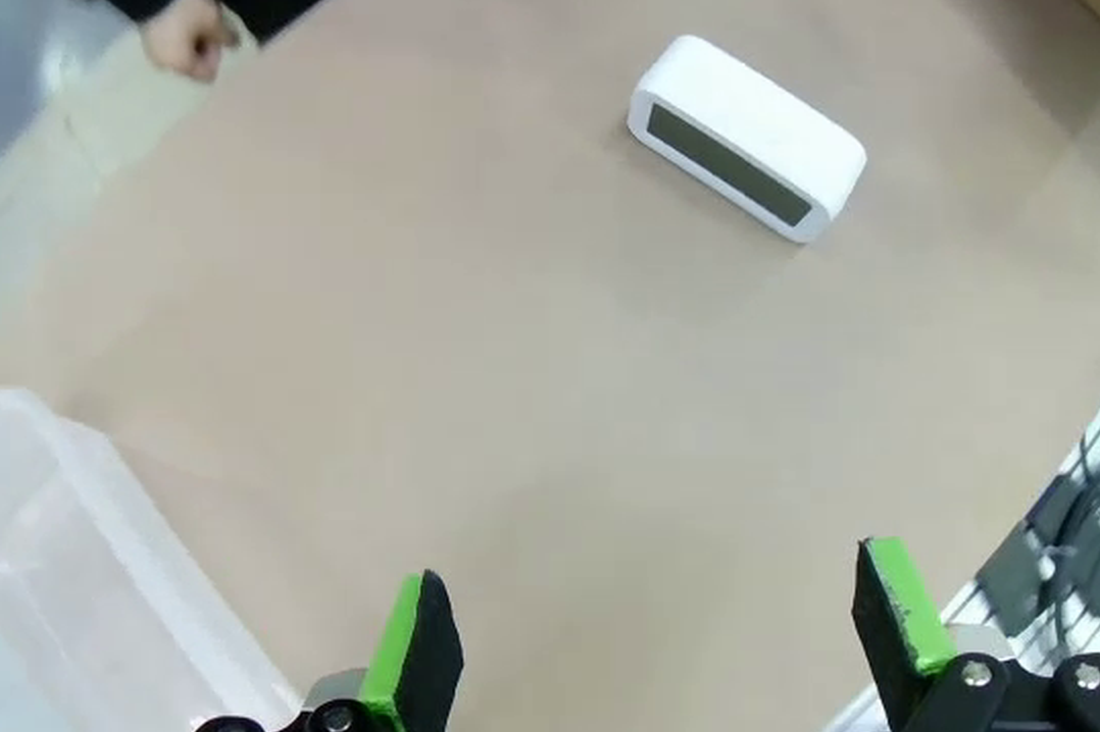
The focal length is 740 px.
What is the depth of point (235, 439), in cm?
41.6
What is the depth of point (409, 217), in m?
0.441
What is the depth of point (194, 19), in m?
0.497
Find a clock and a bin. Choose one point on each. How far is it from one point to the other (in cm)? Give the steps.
Clock: pixel (747, 141), depth ≈ 38.8 cm
Bin: pixel (64, 622), depth ≈ 38.9 cm
Offset in the image plane ≈ 54.5 cm
Depth offset = 38.9 - 38.8 = 0.1 cm
Distance = √(offset in the image plane² + depth offset²) = √(54.5² + 0.1²) = 54.5 cm
